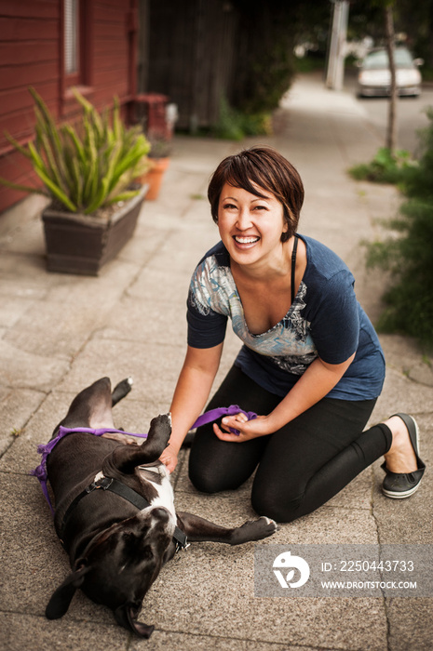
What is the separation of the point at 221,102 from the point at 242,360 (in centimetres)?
1026

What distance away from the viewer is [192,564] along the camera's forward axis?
2.39 metres

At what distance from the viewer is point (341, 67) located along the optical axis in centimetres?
2469

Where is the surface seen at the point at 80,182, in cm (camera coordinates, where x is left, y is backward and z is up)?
(107, -484, 112)

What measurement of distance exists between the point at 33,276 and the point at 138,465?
122 inches

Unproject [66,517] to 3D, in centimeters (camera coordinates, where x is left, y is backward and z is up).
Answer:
(53, -217, -68)

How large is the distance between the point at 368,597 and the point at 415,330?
2.42 m

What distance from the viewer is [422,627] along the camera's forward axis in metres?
2.14

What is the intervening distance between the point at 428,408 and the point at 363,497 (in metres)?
0.96

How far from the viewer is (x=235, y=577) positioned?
2.34 metres

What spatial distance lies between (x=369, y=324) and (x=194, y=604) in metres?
1.37

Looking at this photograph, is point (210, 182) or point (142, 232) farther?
point (142, 232)

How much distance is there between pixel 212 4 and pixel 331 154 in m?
3.63

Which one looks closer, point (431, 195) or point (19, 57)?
point (431, 195)

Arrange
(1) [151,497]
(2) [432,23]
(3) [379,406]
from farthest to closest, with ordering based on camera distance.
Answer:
1. (2) [432,23]
2. (3) [379,406]
3. (1) [151,497]

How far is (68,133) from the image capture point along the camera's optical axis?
502 centimetres

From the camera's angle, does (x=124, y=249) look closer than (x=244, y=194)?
No

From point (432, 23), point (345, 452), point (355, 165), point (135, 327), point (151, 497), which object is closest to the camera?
point (151, 497)

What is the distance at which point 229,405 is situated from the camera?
2.87 m

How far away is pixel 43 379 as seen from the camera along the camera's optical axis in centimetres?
355

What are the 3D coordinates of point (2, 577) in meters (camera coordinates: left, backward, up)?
(0.78, -2.25, -0.92)

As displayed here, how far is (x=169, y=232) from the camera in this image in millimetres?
6344

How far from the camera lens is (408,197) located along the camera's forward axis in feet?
16.5
